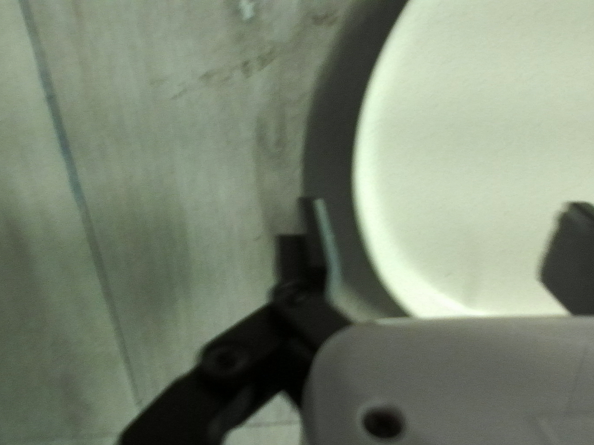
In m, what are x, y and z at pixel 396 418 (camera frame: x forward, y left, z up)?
(0.068, -0.015, -0.029)

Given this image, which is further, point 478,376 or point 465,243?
point 465,243

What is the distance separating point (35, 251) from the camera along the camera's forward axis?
0.715 feet

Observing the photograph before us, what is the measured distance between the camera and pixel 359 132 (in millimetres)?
201

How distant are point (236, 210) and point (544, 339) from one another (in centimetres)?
16.3

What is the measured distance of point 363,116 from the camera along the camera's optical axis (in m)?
0.198

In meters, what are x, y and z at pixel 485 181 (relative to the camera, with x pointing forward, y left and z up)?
(0.230, -0.093, 0.020)

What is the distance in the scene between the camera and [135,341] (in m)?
0.251

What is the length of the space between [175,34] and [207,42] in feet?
0.046

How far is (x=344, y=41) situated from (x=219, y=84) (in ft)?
0.188

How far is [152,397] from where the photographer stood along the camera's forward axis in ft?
0.888

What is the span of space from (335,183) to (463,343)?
15.1 cm

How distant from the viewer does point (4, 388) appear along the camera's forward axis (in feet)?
0.831

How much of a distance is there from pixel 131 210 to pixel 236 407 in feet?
0.484

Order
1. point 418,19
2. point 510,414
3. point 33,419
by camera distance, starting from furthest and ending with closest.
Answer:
1. point 33,419
2. point 418,19
3. point 510,414

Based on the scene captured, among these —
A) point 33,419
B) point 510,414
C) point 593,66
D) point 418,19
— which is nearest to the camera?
point 510,414

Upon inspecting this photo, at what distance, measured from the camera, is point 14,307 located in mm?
230

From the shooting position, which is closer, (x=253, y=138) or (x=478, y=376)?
(x=478, y=376)

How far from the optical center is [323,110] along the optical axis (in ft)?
0.676

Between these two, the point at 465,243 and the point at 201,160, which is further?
the point at 465,243

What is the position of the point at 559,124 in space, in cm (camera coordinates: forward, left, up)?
(22.4, -12.4, 4.7)

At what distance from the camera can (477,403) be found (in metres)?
0.069

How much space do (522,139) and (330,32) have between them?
0.351ft
